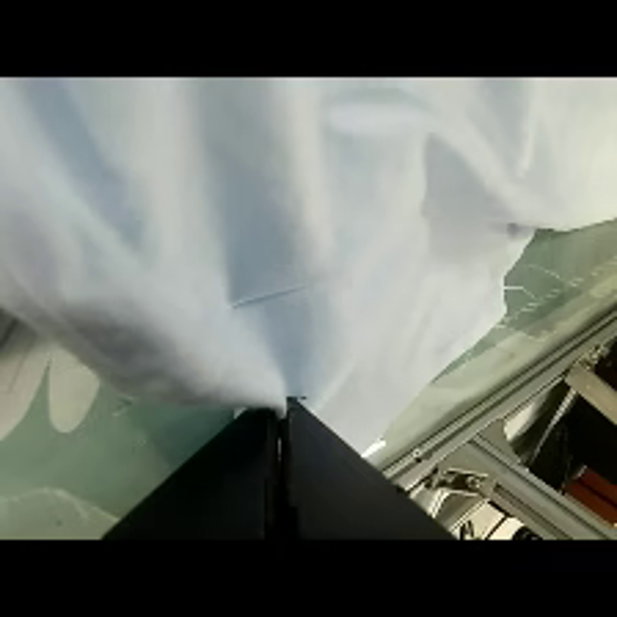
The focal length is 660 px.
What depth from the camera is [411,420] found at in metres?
0.357

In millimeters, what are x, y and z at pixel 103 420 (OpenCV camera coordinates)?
(-47, 26, 168)

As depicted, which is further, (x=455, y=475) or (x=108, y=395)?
(x=455, y=475)

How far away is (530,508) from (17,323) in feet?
1.149

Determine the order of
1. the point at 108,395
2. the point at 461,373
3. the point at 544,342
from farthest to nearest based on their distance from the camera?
the point at 544,342 > the point at 461,373 > the point at 108,395

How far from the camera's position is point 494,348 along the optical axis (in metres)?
0.390

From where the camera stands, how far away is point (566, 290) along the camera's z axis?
1.392 ft

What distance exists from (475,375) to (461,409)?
31 millimetres

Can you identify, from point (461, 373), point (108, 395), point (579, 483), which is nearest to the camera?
point (108, 395)

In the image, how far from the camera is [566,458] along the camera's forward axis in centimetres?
67.6

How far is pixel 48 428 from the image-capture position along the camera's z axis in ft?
0.512

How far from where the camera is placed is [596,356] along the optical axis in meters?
0.551

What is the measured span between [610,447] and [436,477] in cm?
32.5

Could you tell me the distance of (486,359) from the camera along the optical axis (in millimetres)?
391

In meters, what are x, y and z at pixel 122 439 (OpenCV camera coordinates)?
(-0.044, 0.032, 0.178)

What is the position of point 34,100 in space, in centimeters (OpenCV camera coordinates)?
(-4.1, -3.5, 10.6)

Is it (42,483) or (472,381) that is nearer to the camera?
(42,483)

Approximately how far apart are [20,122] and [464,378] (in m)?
0.320

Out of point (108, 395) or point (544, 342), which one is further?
point (544, 342)

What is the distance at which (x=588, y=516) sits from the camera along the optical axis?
39.6 cm

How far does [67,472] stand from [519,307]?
0.923ft

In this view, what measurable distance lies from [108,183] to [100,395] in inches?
2.35

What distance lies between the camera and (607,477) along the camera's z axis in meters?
0.668
